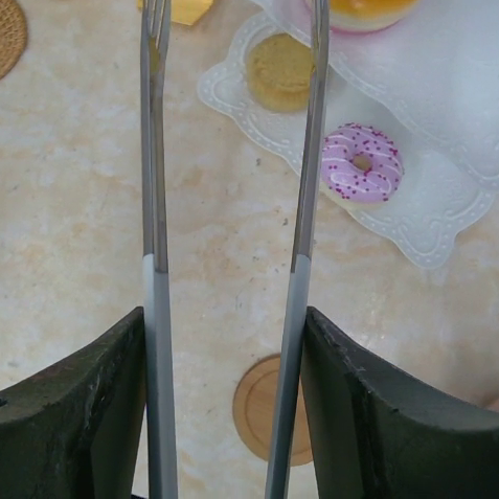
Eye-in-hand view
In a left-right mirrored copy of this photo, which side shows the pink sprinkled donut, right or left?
left

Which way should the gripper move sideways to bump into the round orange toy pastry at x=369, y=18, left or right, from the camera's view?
right

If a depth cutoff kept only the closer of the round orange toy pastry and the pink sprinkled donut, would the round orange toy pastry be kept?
yes

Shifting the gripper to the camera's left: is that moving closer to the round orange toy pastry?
no

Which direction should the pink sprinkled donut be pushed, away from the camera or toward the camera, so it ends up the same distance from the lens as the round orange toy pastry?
toward the camera

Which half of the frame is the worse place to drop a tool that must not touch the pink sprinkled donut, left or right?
right

